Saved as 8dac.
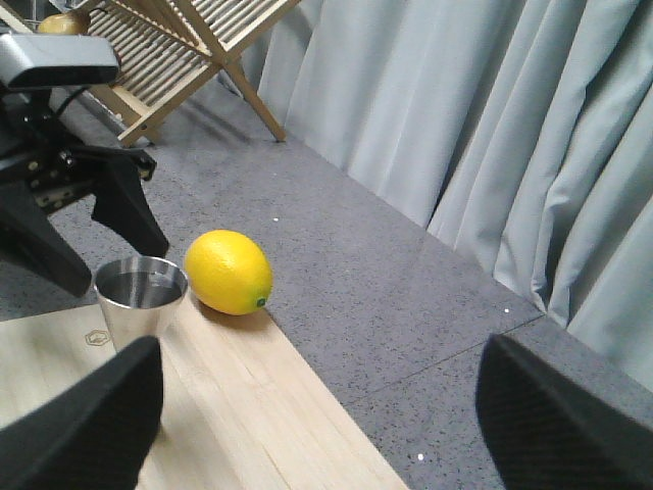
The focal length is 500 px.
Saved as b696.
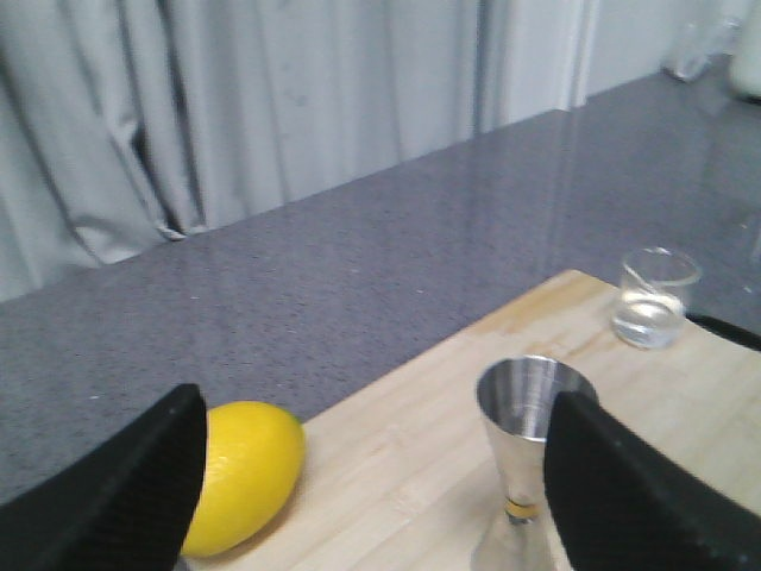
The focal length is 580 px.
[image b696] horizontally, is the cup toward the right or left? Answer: right
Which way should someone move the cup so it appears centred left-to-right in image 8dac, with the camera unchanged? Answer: right
